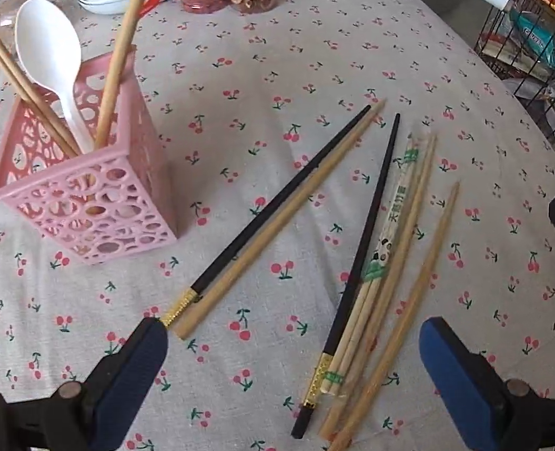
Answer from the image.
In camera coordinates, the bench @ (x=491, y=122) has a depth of 9.9 in.
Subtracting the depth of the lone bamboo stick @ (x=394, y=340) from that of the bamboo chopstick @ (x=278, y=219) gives 1.2 in.
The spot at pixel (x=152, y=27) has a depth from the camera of 11.4 in.
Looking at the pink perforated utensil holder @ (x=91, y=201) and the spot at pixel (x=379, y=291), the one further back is the spot at pixel (x=379, y=291).
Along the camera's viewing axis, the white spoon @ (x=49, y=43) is 4.3 in out.
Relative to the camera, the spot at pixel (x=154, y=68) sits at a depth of 10.3 in.
